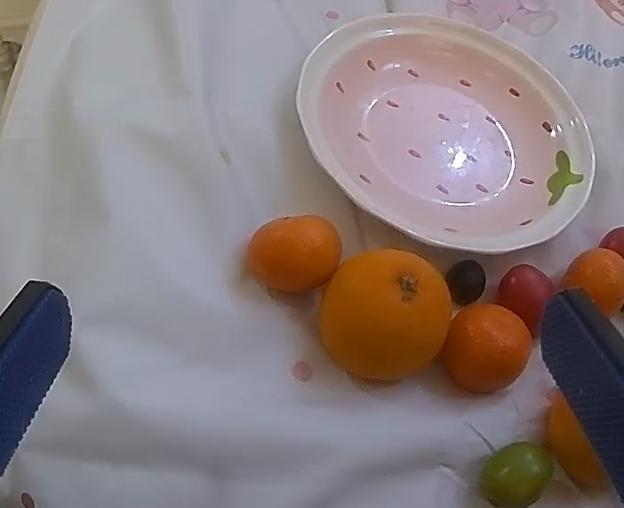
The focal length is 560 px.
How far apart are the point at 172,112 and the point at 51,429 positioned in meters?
0.187

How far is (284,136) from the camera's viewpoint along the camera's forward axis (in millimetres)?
326

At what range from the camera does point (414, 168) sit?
33.9 centimetres

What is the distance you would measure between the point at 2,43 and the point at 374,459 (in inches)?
42.39

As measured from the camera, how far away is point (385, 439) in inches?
9.33

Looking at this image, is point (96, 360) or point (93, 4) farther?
point (93, 4)

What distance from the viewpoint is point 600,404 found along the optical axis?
0.087m

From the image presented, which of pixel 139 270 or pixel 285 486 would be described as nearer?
pixel 285 486

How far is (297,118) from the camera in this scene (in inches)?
13.24

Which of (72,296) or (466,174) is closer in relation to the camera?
(72,296)

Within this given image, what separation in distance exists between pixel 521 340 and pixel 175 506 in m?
0.172

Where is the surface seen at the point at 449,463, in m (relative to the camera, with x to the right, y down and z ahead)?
(0.061, 0.097, 0.235)

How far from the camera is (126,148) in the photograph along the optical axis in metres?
0.294

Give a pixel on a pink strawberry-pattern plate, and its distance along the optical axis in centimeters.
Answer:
(567, 215), 30.2 centimeters

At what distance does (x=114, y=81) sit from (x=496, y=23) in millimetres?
308

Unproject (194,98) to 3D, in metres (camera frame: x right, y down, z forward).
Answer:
(-0.069, -0.089, 0.311)

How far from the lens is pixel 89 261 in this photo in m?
0.264

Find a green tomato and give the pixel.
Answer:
(517, 475)

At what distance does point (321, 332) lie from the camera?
25.9cm
